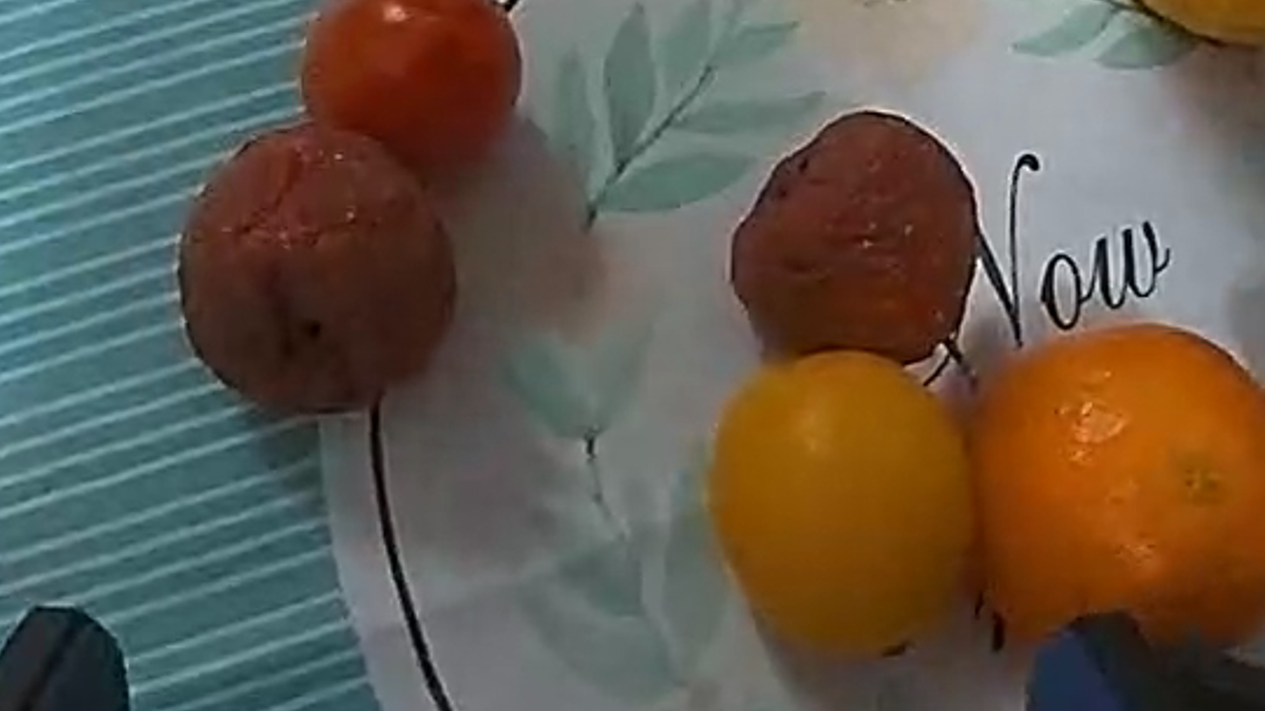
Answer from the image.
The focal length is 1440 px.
In the camera view, does sliding the cherry tomato @ x=405, y=61 away from the small yellow fruit @ x=833, y=464 mean moving it left or right? Answer in JSON. Answer: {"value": "left"}
If you extend the line from the orange @ x=1132, y=464 through the small yellow fruit @ x=833, y=464 beyond the small yellow fruit @ x=833, y=464, does it keep heading left or right horizontally? Answer in JSON. Answer: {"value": "left"}
If the image is given a quarter turn clockwise, would the cherry tomato @ x=405, y=61 end up above or below the orange @ x=1132, y=464? Answer in JSON. Answer: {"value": "above"}
Which of the orange @ x=1132, y=464 or the cherry tomato @ x=405, y=61 survives longer if the picture is cropped upward from its bottom? Answer in JSON. Answer: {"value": "the cherry tomato"}
